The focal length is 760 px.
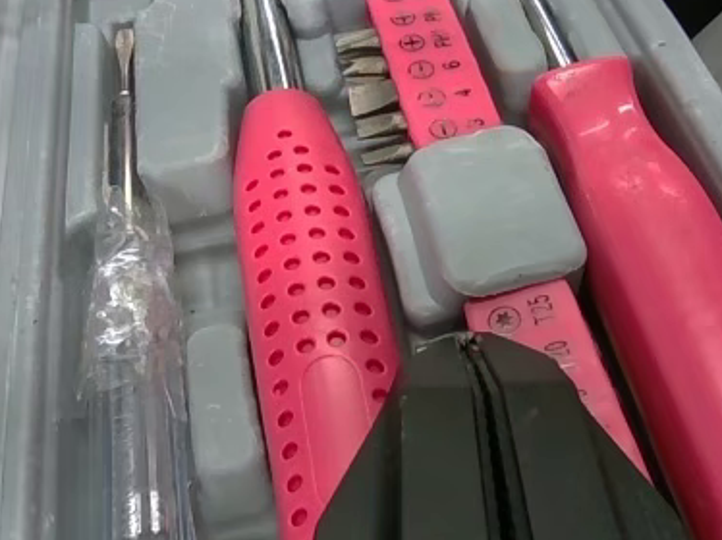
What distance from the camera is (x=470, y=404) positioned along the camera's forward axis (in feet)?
0.236

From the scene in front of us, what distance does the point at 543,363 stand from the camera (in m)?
0.080

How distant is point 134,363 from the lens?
119mm

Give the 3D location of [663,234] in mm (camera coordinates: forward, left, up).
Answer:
(106, -43, 5)

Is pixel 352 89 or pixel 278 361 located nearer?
pixel 278 361

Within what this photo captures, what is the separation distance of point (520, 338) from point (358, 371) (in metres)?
0.024

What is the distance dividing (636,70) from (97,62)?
104 mm

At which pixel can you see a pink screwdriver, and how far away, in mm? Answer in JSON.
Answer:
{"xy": [703, 334], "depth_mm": 96}

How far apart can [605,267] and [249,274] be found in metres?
0.053

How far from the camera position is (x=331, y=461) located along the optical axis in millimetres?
98

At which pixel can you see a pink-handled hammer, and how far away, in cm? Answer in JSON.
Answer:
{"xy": [304, 315], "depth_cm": 11.2}

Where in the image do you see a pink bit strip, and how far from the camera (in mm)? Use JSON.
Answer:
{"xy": [431, 47], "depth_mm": 145}

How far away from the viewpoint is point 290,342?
109mm

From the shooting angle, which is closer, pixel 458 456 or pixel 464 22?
pixel 458 456

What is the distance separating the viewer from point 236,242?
4.91 inches

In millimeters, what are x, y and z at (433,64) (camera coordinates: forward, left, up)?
(142, -14, 38)

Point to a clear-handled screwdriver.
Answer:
(141,394)

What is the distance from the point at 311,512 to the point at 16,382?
1.99 inches

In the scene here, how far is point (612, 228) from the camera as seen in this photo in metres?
0.110

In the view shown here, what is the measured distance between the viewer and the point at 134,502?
4.18 inches

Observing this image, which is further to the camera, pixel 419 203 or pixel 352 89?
pixel 352 89
